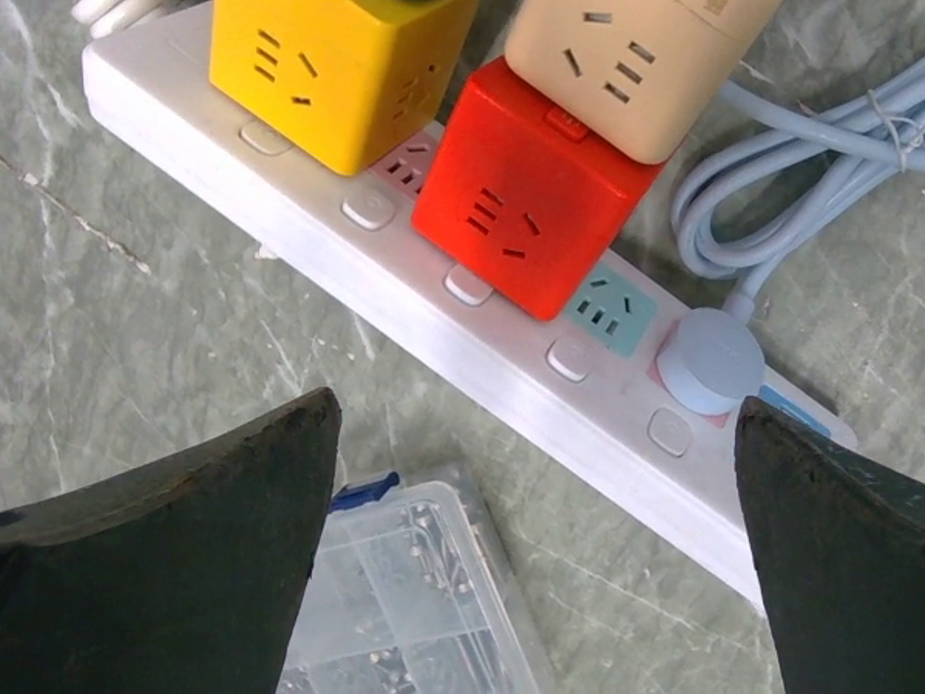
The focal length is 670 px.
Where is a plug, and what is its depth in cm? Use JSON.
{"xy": [335, 53], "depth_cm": 19.0}
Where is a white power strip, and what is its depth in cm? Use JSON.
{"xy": [558, 376], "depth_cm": 21.6}
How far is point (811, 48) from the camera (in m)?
0.249
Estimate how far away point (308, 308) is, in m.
0.311
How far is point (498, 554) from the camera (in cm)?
31.4
